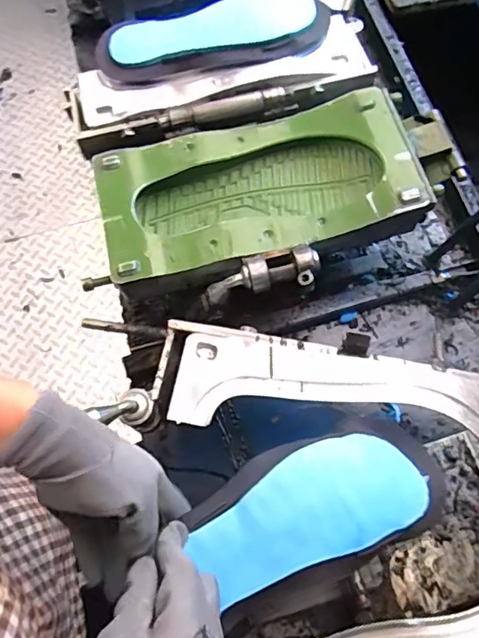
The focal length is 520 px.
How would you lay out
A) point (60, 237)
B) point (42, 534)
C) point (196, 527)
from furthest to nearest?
point (60, 237) > point (42, 534) > point (196, 527)

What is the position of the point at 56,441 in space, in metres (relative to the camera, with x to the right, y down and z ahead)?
(-0.128, 0.084, 0.371)

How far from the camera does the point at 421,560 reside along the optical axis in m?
0.587

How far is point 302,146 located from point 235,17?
0.577 ft

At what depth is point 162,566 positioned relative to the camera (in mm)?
391

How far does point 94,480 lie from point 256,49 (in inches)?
19.80

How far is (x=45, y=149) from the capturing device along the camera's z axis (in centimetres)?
156.4

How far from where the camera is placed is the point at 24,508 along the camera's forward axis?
1.828 ft

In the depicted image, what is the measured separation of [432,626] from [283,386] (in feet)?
0.734

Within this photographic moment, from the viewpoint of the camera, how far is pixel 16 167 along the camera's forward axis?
61.55 inches

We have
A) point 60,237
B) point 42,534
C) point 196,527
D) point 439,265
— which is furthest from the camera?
point 60,237

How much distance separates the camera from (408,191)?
539 mm

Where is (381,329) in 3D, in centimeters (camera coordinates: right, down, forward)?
(18.7, 1.3, 68.1)

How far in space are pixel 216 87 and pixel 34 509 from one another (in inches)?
20.25

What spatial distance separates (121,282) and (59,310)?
0.954 metres

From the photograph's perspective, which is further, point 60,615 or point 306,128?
point 306,128

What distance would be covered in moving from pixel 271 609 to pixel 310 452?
0.233m

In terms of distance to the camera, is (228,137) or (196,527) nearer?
(196,527)

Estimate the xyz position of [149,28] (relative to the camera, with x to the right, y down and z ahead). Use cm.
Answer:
(-10.8, -34.8, 60.3)

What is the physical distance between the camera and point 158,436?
0.650 metres

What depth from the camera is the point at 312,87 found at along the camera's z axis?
0.612m

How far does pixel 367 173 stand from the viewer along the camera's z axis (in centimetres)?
58.4
